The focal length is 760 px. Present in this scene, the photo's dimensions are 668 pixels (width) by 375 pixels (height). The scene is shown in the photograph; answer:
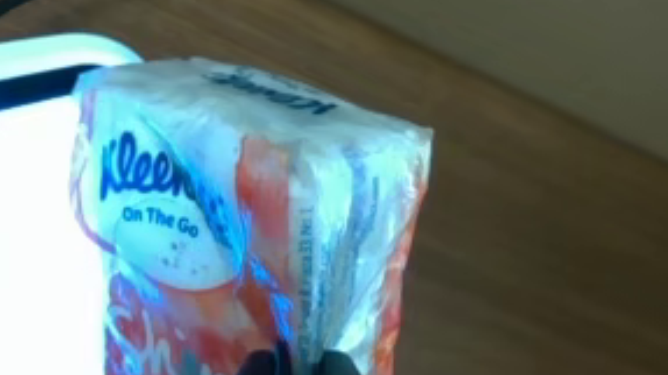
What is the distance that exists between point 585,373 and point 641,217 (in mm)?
116

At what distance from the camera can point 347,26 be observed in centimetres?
35.2

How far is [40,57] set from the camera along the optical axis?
16.8 cm

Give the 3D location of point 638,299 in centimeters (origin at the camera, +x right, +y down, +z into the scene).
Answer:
(17.2, 6.2, 44.2)

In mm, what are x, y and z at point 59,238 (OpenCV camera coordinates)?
(-63, 12, 172)

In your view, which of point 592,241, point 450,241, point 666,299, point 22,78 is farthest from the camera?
point 666,299

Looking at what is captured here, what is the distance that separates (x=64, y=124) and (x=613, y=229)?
0.353 meters

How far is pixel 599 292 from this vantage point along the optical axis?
42.2 cm

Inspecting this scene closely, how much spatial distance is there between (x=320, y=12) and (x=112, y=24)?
0.104m

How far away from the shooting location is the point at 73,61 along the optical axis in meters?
0.174

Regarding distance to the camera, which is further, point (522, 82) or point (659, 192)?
point (659, 192)

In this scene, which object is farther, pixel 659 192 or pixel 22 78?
pixel 659 192

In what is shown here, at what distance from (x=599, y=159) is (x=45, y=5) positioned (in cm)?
32.6

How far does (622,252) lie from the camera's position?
1.459ft

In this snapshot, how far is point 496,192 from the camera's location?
0.390m

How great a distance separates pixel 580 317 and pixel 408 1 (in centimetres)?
18.9

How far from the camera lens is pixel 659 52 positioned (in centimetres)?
37.0

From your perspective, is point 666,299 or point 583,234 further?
point 666,299

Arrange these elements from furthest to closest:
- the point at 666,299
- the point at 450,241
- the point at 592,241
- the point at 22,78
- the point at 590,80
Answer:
the point at 666,299, the point at 592,241, the point at 590,80, the point at 450,241, the point at 22,78

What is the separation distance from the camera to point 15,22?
0.838 ft

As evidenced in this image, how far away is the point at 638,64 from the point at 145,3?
24.6 cm

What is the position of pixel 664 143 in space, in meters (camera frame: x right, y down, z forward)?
(0.202, -0.028, 0.469)

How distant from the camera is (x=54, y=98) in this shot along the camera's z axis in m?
0.170
